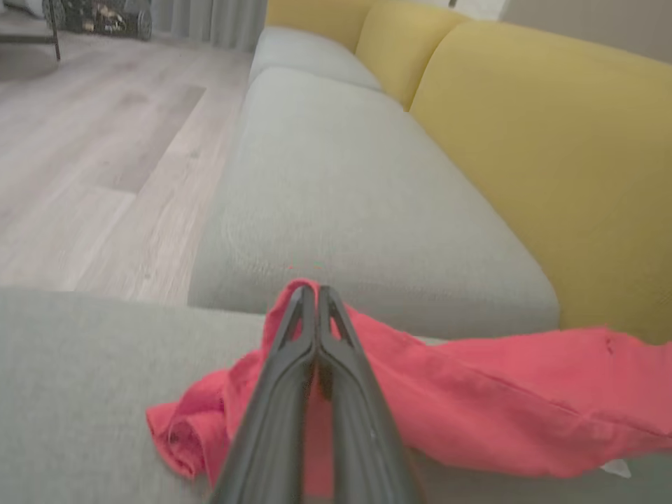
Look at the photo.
The spot at (x=248, y=299) is at a depth of 413 millimetres.
The distance from the camera to the spot at (x=115, y=374) is 222 millimetres.
Measured from the camera, the spot at (x=47, y=19) is 2125 millimetres away.
Looking at the spot at (x=201, y=251) and the spot at (x=13, y=318), what sits nearer the lens is the spot at (x=13, y=318).
The spot at (x=77, y=461) is at a depth of 173 millimetres.
The distance from the camera to the spot at (x=222, y=334) is 279 millimetres.
